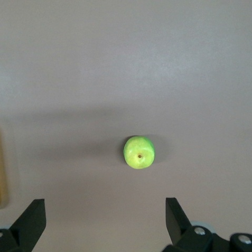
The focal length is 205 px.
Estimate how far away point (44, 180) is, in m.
0.589
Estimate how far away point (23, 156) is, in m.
0.576
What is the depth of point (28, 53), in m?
0.520
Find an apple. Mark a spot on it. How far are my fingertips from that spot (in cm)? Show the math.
Where the fingertips would meet: pixel (105, 202), depth ≈ 16.4 cm
Apple: pixel (139, 152), depth ≈ 49.4 cm
Forward = object depth - fingertip depth = 49.4 - 16.4 = 33.0 cm
Right of the fingertips ≈ 5.9 cm
Down from the fingertips ≈ 0.0 cm
Straight-line distance = √(forward² + right² + down²) = √(33.0² + 5.9² + 0.0²) = 33.5 cm
